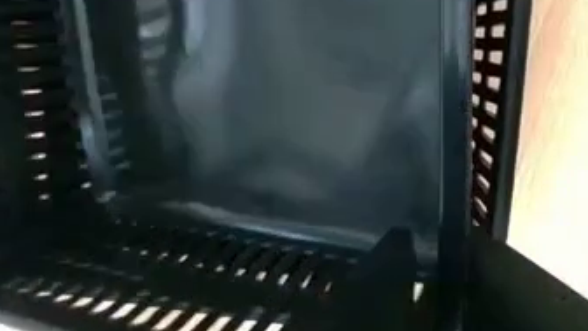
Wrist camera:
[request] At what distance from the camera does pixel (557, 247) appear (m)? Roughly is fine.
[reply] I'd estimate 0.23 m.
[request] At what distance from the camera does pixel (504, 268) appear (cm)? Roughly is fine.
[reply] 8 cm.
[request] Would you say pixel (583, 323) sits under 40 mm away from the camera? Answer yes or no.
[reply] no
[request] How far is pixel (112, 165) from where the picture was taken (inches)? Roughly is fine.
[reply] Depth: 8 in.
